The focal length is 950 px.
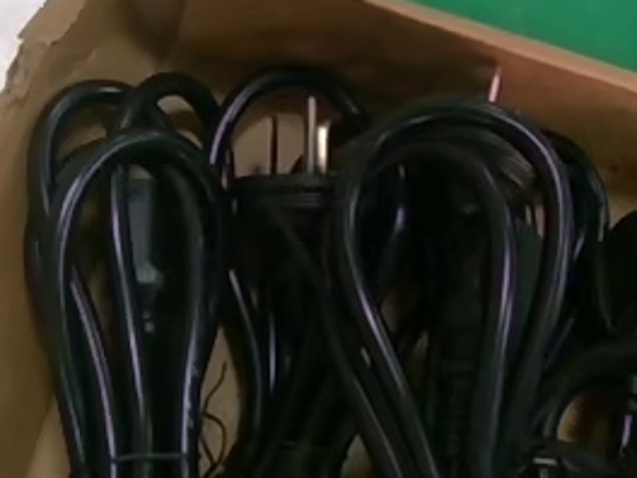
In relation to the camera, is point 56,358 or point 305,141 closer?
point 56,358

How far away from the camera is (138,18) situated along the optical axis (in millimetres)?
261

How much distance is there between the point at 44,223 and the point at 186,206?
34mm

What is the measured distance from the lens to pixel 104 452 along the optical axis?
21.9cm

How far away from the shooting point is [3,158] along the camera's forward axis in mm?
228

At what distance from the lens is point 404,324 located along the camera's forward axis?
0.24 metres

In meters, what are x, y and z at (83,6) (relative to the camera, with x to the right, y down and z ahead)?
(-0.060, -0.059, 0.240)

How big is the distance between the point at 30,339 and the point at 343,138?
97 mm

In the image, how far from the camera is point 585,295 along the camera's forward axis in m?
0.27

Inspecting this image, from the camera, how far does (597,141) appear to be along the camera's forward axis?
279 mm

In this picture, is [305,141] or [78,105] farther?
[305,141]

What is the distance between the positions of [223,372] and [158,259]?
0.04m

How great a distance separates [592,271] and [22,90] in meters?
0.16

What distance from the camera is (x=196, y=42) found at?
0.26 meters

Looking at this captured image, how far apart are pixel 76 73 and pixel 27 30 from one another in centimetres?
2.2

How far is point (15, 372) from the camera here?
0.24m

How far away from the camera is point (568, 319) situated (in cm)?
26.4

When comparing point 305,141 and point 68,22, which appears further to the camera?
point 305,141

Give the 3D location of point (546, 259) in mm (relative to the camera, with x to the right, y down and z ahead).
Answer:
(49, 4, 201)

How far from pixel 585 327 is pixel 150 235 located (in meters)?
0.12

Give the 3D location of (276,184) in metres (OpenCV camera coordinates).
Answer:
(-0.010, -0.014, 0.239)
